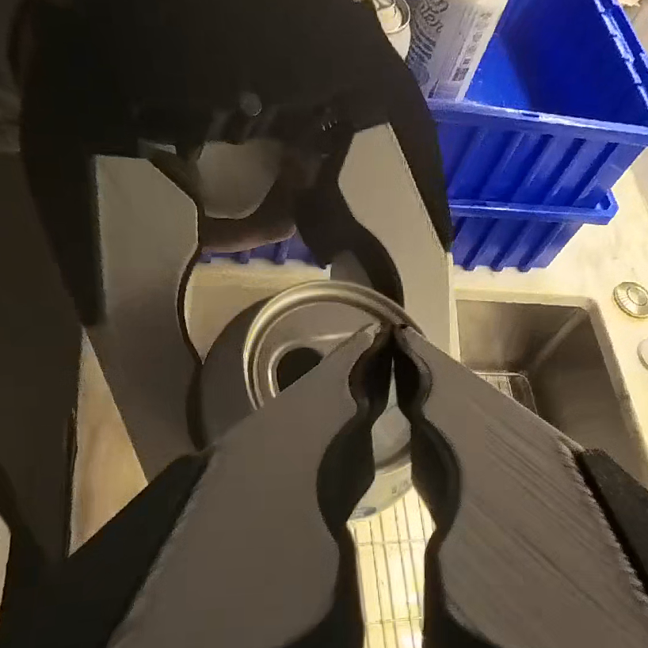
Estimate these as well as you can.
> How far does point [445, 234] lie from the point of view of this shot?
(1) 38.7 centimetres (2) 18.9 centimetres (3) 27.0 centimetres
(2) 18.9 centimetres
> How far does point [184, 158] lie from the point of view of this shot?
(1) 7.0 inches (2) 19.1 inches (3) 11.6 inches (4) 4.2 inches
(1) 7.0 inches
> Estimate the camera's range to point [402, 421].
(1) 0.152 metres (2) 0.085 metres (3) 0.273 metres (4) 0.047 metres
(1) 0.152 metres
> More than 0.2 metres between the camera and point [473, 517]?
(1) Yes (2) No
(2) No
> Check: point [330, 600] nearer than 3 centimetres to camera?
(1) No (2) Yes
(1) No
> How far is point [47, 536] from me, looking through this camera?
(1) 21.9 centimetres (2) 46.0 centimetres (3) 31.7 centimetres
(2) 46.0 centimetres
